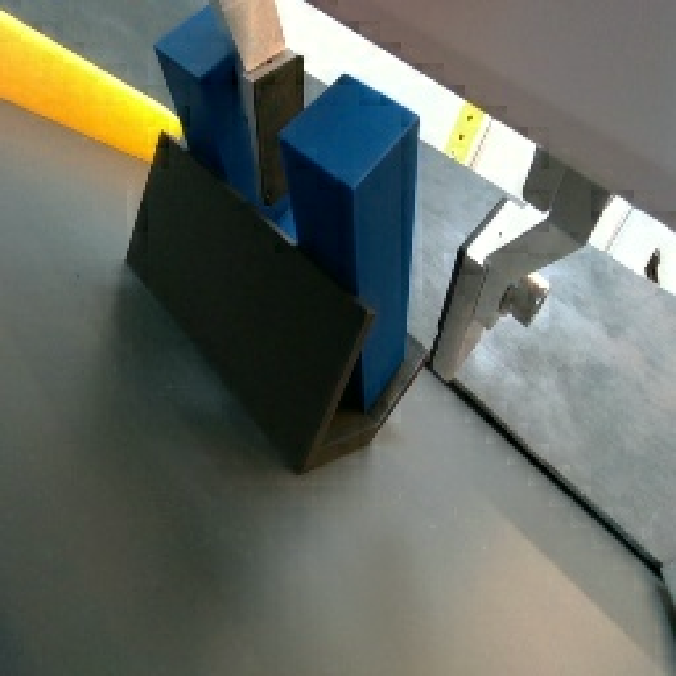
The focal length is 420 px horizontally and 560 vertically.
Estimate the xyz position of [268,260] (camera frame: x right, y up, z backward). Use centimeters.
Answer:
(-2.2, 2.2, -14.8)

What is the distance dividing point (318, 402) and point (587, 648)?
12.8 centimetres

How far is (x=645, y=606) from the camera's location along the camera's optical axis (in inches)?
8.74

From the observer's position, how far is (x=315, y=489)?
141mm

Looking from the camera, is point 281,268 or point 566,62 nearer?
point 566,62

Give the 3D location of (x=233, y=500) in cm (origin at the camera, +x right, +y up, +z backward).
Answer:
(-2.7, -3.3, -11.6)

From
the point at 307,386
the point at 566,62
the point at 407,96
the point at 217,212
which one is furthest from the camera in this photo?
the point at 407,96

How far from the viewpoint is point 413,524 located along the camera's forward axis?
6.20 inches

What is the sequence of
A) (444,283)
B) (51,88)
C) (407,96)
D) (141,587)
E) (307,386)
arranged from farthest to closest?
(407,96)
(444,283)
(51,88)
(307,386)
(141,587)

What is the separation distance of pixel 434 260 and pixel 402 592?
1.029 feet

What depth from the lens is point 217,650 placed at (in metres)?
0.08

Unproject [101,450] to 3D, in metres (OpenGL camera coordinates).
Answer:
(-0.057, -0.021, -0.103)

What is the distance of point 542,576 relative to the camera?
18.3 cm

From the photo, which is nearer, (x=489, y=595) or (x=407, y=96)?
(x=489, y=595)

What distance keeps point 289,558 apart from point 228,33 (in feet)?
0.41

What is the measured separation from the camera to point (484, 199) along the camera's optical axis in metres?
0.44

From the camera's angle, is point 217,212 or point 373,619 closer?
point 373,619

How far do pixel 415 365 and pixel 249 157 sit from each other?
0.338 feet

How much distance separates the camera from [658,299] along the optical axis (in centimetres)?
36.6

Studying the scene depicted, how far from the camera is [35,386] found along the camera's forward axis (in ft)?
0.35

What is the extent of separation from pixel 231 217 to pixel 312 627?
110mm

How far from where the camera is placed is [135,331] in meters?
0.15

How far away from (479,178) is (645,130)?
42.7cm
